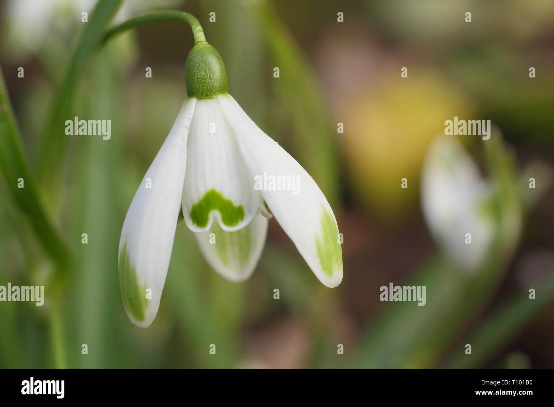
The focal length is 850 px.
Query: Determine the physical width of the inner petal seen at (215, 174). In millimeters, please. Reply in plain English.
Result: The inner petal seen at (215, 174) is roughly 7 mm across.
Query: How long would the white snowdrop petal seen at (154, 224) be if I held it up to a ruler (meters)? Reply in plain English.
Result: The span of the white snowdrop petal seen at (154, 224) along its longest direction is 0.023 m.
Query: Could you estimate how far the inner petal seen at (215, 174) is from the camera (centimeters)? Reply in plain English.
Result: The depth of the inner petal seen at (215, 174) is 8.6 cm.
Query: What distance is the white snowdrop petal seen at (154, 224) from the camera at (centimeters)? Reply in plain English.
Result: The range from the camera to the white snowdrop petal seen at (154, 224) is 8.3 cm.
